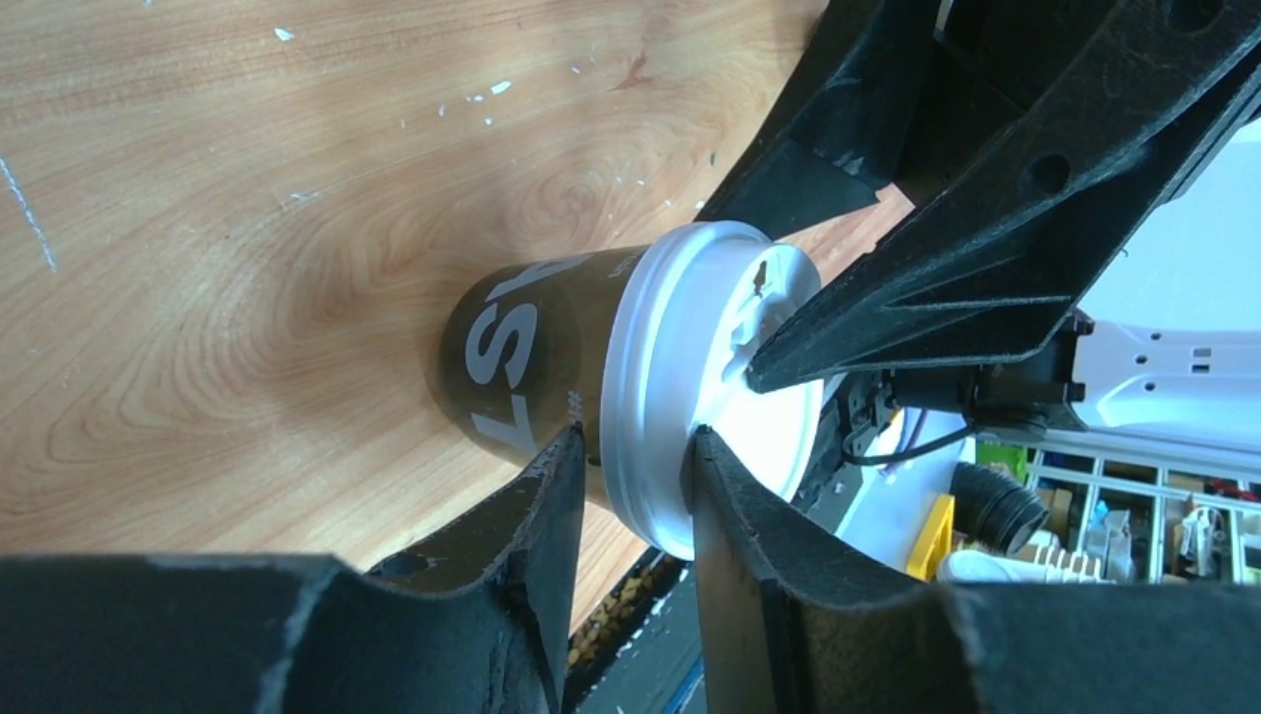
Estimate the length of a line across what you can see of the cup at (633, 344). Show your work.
Physical span ≈ 10.9 cm
Opposite edges: (502, 269), (811, 446)
Apparent span = √((811 - 502)² + (446 - 269)²) = 356 px
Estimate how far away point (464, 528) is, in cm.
8.7
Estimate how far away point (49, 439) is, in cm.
13.5
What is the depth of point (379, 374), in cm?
19.3
